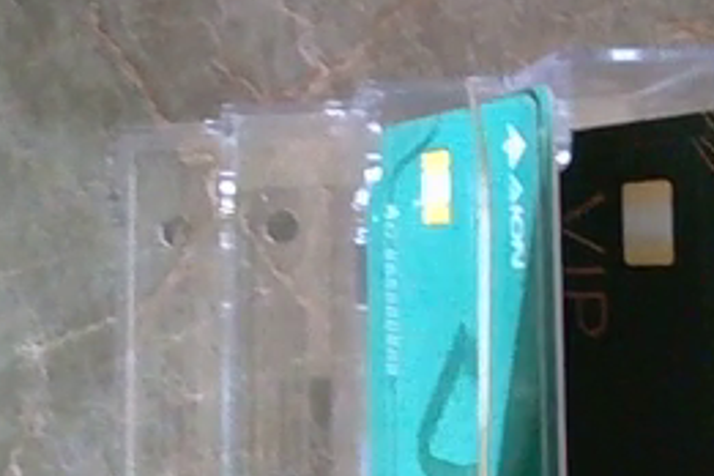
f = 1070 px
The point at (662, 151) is 93mm above the tabletop.
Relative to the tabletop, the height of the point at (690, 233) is 96mm.
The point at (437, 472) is 70mm above the tabletop.
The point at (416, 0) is 0mm above the tabletop.
